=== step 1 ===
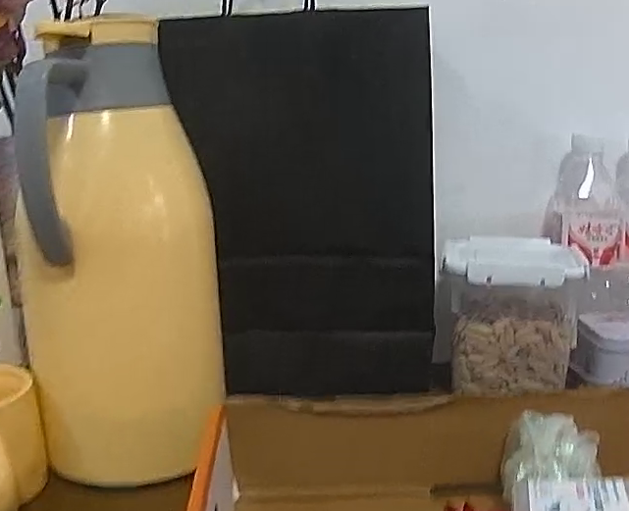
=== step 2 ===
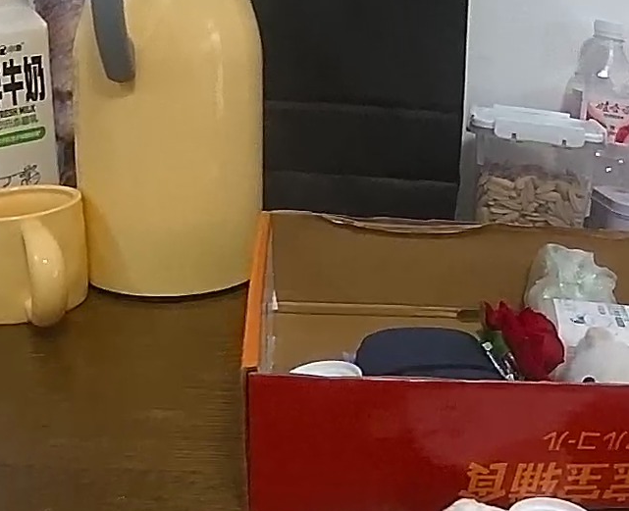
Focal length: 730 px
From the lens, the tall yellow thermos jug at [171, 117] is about 48.6 centimetres away.
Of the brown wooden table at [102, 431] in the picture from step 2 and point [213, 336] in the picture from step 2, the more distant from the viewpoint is point [213, 336] in the picture from step 2.
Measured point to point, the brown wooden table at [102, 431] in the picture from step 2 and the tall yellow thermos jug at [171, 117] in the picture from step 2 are 22.7 centimetres apart.
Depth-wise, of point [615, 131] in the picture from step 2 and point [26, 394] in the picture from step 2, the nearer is point [26, 394] in the picture from step 2.
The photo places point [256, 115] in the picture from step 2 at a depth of 53.8 centimetres.
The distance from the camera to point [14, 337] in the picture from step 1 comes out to 57.1 centimetres.
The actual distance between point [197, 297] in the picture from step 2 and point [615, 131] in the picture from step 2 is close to 44.6 centimetres.
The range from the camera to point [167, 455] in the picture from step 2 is 33.5 centimetres.
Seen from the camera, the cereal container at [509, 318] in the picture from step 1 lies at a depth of 58.4 centimetres.
